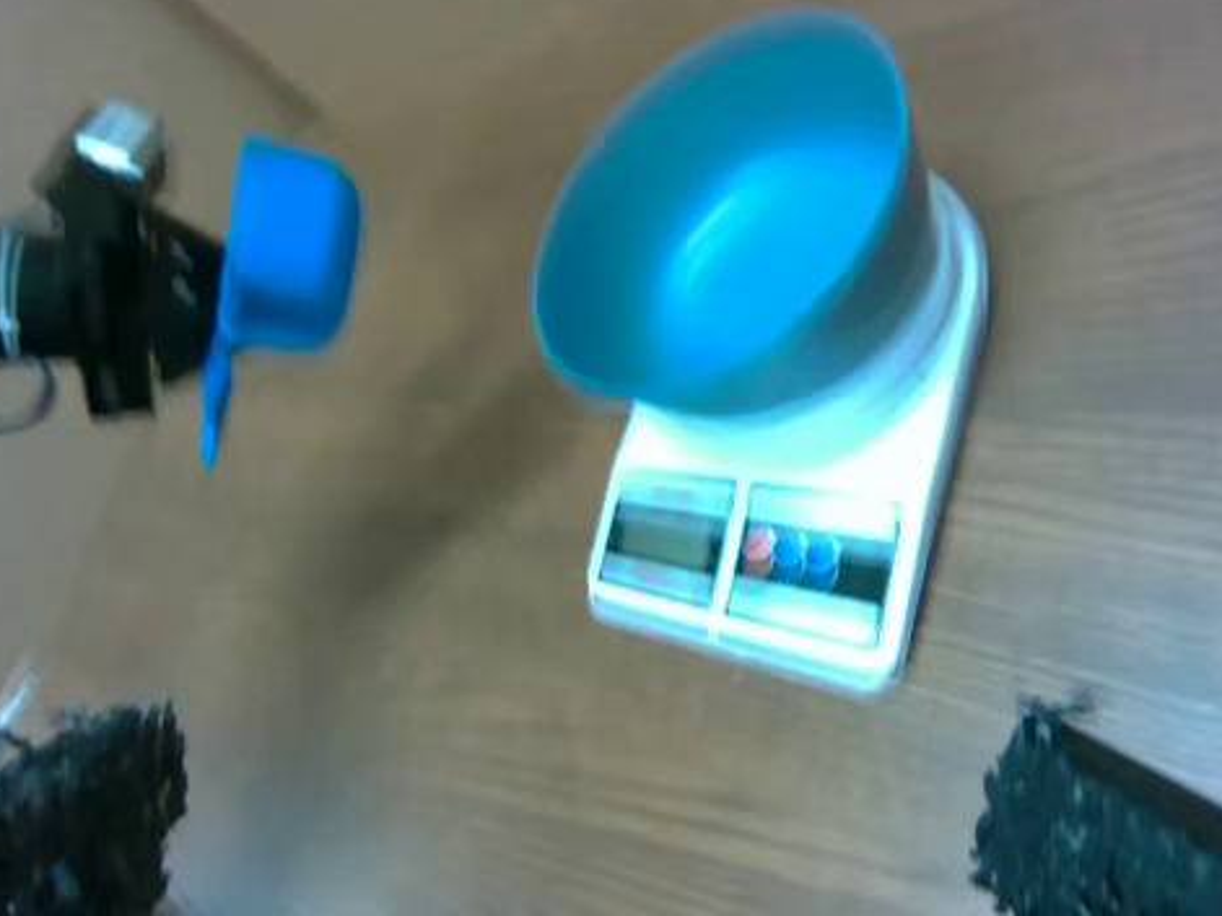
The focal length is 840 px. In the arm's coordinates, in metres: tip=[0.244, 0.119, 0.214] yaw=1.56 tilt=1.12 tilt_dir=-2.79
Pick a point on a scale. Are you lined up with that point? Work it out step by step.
Scale: at (769, 517)
Spot straight below the gripper: (1051, 894)
Error right in the image ≈ -0.066 m
Error up in the image ≈ 0.137 m
Image right, in the arm's axes = (cos(yaw), sin(yaw)) = (cos(1.56), sin(1.56)) = (0.011, 1.000)
Image up, in the arm's axes = (-sin(yaw), cos(yaw)) = (-1.000, 0.011)
Move = error right · image right + error up · image up = -0.066 · (0.011, 1.000) + 0.137 · (-1.000, 0.011) = (-0.138, -0.064) m
Target = tip + move = (0.244, 0.119) + (-0.138, -0.064) = (0.106, 0.055) m
Distance to move = √((-0.138)² + (-0.064)²) = 0.152 m
Lined up (within 0.02 m)? 0.152 ≥ 0.02, so no
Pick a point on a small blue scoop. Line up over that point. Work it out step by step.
Small blue scoop: at (297, 214)
Spot straight below the gripper: (1051, 894)
Error right in the image ≈ -0.174 m
Error up in the image ≈ 0.232 m
Image right, in the arm's axes = (cos(yaw), sin(yaw)) = (cos(1.56), sin(1.56)) = (0.011, 1.000)
Image up, in the arm's axes = (-sin(yaw), cos(yaw)) = (-1.000, 0.011)
Move = error right · image right + error up · image up = -0.174 · (0.011, 1.000) + 0.232 · (-1.000, 0.011) = (-0.234, -0.171) m
Target = tip + move = (0.244, 0.119) + (-0.234, -0.171) = (0.010, -0.052) m
Distance to move = √((-0.234)² + (-0.171)²) = 0.290 m
Lined up already (within 0.02 m)? 0.290 ≥ 0.02, so no
